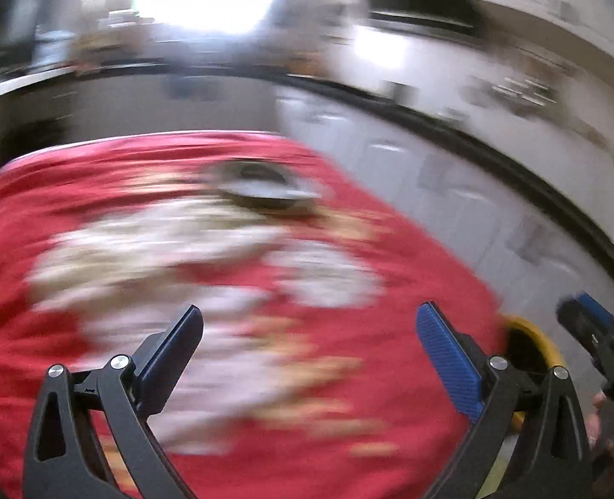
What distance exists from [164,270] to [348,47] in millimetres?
2040

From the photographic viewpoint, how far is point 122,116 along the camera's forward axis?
1.006 m

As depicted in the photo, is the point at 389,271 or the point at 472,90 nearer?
the point at 389,271

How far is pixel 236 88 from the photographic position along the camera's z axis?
132.3 centimetres

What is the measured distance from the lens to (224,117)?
1.394 metres

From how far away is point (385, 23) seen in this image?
1156 mm

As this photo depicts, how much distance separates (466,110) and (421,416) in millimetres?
1462

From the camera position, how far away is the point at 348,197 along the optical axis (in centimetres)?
46.3

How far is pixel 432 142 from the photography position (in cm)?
79.5

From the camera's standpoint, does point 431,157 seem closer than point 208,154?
No

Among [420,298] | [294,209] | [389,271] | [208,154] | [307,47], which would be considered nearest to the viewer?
[420,298]

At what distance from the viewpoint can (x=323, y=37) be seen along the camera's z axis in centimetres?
163.4

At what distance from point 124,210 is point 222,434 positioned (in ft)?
0.913

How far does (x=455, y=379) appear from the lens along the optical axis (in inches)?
2.90

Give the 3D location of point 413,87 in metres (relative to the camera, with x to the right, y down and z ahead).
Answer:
(0.647, -0.963, 1.264)

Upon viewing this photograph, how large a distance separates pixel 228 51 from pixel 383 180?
1.572 meters

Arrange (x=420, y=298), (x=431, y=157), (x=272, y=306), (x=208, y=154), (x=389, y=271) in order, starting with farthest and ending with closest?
(x=431, y=157) → (x=208, y=154) → (x=389, y=271) → (x=420, y=298) → (x=272, y=306)

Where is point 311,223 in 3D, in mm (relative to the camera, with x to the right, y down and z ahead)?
(6, -37, 374)

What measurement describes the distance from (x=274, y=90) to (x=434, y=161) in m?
1.116

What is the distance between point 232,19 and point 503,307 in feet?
7.750

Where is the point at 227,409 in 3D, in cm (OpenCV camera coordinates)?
(-5.5, 11.2, 15.2)

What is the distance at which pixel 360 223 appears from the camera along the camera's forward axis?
0.406 metres

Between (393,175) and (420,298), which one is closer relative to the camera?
(420,298)
